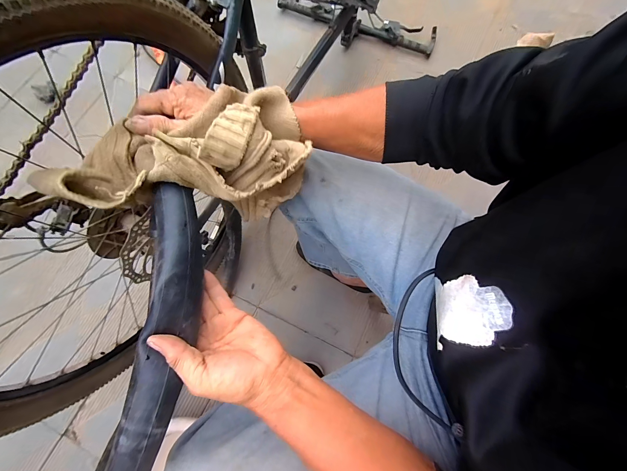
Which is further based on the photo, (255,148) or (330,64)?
(330,64)

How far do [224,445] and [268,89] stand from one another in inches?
15.02

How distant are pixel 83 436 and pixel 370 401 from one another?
80.4 cm

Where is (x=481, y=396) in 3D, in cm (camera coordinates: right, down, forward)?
(12.5, 12.0, 20.8)

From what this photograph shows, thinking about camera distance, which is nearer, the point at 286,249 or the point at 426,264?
the point at 426,264

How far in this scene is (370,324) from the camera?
766 millimetres

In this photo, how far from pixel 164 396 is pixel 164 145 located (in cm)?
23.7

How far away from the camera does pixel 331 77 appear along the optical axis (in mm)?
989

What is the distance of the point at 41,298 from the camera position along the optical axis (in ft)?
2.720

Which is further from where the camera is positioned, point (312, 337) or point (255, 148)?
point (312, 337)

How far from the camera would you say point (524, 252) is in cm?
20.0

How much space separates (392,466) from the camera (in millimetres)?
247

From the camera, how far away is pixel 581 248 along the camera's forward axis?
0.555 ft

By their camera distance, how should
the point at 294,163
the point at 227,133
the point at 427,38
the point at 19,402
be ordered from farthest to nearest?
1. the point at 427,38
2. the point at 19,402
3. the point at 294,163
4. the point at 227,133

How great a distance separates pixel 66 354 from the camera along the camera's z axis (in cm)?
80.9

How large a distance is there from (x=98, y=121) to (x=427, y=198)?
1186mm

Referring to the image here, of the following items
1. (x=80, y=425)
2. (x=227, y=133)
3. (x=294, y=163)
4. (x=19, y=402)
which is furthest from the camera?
(x=80, y=425)

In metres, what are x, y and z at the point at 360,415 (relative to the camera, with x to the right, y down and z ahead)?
(0.046, 0.176, 0.274)

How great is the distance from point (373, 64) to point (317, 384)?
1079 millimetres

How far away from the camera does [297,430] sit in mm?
251

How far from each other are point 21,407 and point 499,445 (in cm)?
57.1

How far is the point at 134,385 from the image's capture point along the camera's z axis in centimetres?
24.3

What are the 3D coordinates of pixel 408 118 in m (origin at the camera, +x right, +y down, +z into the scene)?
(0.106, -0.131, 0.314)
